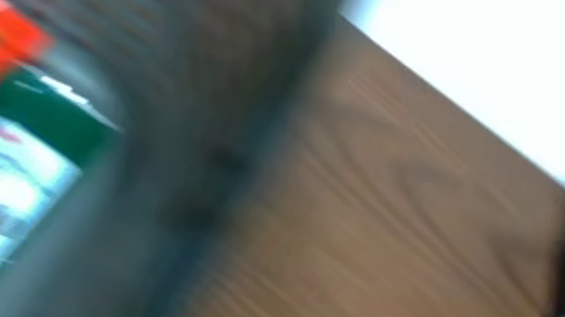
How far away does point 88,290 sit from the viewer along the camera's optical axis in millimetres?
378

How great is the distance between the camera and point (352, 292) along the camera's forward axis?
1.643 ft

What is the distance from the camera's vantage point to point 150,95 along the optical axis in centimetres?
40.8

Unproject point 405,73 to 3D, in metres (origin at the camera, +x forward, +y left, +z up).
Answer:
(0.593, -0.113, 0.081)

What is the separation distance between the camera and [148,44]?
379mm

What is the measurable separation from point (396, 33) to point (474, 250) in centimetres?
20.5

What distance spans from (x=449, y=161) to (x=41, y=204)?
375 mm

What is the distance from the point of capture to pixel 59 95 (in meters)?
0.403

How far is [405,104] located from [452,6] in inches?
4.50

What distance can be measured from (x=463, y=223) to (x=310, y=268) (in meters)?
0.161

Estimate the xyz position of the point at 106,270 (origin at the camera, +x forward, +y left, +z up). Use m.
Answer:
(0.386, 0.119, -0.076)

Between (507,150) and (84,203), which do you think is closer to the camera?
(84,203)

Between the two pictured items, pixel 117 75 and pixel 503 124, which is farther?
pixel 503 124

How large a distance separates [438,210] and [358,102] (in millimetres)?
120

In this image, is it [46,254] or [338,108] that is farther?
[338,108]

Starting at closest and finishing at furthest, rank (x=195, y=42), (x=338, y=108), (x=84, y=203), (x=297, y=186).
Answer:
1. (x=195, y=42)
2. (x=84, y=203)
3. (x=297, y=186)
4. (x=338, y=108)

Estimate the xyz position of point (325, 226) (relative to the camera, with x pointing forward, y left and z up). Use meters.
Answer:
(0.509, -0.033, -0.057)

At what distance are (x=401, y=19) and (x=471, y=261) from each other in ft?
0.727

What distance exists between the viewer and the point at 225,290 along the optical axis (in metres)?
0.455

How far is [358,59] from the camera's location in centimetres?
57.4

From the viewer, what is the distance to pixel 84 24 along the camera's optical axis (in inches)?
15.37

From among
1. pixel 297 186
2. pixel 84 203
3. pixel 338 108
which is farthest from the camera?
pixel 338 108

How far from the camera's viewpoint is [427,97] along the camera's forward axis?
23.42 inches
